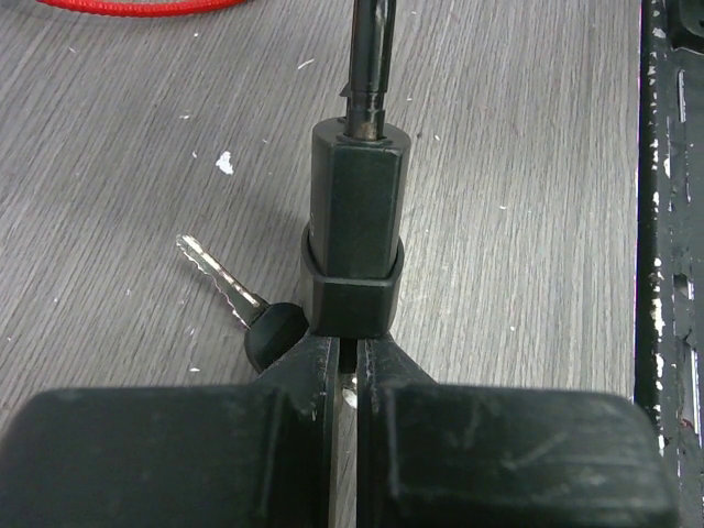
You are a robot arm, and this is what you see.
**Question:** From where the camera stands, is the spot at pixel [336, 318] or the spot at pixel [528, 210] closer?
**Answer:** The spot at pixel [336, 318]

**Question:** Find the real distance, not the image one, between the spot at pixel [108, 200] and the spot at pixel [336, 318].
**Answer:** Roughly 4.5 inches

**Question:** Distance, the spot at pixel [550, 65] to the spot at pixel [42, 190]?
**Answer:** Roughly 9.8 inches

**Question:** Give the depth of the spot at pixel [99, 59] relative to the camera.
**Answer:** Roughly 7.1 inches

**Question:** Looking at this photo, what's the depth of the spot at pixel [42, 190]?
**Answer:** Roughly 6.3 inches

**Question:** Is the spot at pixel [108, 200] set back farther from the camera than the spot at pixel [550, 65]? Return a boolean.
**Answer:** False

